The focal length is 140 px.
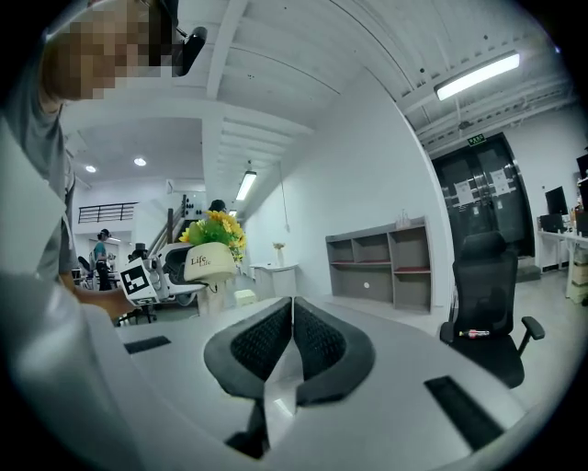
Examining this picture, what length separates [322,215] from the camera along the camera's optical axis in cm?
110.7

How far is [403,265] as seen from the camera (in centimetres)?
63.2

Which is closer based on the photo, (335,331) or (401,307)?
(335,331)

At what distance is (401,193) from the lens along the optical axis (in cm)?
62.7

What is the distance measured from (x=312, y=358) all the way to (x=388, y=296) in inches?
34.85

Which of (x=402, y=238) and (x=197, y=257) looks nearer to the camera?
(x=197, y=257)

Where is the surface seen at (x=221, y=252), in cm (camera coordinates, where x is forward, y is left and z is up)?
(31.5, 18.0, -4.7)

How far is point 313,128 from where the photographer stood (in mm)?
1103

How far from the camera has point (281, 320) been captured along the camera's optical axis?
0.09 m

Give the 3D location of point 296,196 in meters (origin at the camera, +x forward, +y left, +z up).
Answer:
(1.375, -0.011, 0.374)

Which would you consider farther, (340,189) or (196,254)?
(340,189)

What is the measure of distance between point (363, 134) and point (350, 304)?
114.5 centimetres

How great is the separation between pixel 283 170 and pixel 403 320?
5.604ft

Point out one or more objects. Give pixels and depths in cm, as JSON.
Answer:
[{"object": "pot", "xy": [209, 261], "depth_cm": 29.2}]

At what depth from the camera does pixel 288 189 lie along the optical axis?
1.48 m

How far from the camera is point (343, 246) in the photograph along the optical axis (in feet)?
3.15

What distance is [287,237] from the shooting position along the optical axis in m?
1.54

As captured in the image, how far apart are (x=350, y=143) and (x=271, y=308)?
1.09 metres
